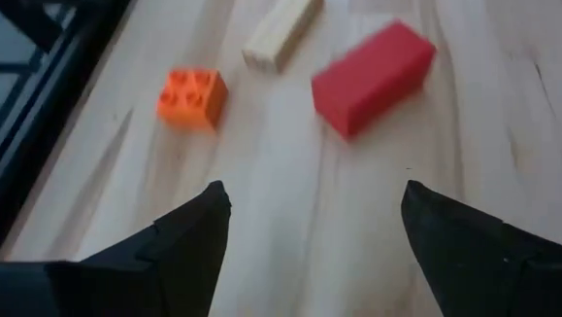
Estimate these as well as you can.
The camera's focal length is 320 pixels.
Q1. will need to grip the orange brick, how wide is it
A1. around 39 millimeters

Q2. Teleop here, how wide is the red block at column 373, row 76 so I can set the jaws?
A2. around 38 millimeters

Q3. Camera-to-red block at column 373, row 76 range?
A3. around 158 millimeters

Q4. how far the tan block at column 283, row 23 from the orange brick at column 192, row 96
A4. around 78 millimeters

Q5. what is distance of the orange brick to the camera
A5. around 181 millimeters

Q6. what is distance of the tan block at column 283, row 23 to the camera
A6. around 206 millimeters

